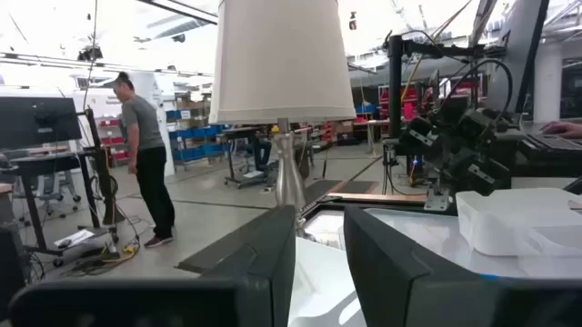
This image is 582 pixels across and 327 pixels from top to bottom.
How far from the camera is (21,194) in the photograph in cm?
271.5

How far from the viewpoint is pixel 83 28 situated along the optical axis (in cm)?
478.0

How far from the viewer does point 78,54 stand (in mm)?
4816

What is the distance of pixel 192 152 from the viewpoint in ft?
19.430

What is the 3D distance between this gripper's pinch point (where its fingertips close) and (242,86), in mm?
369

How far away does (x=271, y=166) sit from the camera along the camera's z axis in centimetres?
487.6

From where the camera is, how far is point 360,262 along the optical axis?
0.086 metres

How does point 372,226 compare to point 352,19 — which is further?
point 352,19

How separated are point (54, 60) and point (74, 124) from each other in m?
2.463

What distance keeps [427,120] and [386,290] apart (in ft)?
1.766

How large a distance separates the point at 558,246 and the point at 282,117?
1.458ft

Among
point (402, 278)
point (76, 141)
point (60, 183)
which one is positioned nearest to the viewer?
point (402, 278)

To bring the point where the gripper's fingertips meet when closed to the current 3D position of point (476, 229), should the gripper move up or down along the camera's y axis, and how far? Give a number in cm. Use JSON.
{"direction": "down", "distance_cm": 8.5}

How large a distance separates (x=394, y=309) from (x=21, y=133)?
3.467 meters

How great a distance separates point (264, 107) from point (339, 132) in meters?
5.363

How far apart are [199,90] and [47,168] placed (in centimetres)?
349.6

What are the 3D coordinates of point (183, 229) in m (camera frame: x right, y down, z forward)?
(-1.218, 0.693, 3.240)

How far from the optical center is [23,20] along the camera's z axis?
14.093 ft

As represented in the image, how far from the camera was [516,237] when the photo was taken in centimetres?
46.4

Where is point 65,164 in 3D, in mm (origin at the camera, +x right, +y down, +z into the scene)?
(-2227, -17, 2836)

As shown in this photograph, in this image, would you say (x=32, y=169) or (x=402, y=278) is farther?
(x=32, y=169)

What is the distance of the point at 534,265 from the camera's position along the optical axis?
401 millimetres

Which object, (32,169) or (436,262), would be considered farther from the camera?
(32,169)

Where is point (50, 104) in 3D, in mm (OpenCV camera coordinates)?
(-2334, -602, 2794)

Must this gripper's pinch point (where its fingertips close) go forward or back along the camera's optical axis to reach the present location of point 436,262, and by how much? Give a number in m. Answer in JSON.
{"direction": "back", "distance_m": 0.045}

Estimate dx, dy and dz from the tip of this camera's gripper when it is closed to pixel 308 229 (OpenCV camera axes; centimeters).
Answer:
(2.2, 11.6, 52.4)

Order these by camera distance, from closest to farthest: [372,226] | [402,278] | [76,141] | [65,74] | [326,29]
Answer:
[402,278] → [372,226] → [326,29] → [76,141] → [65,74]
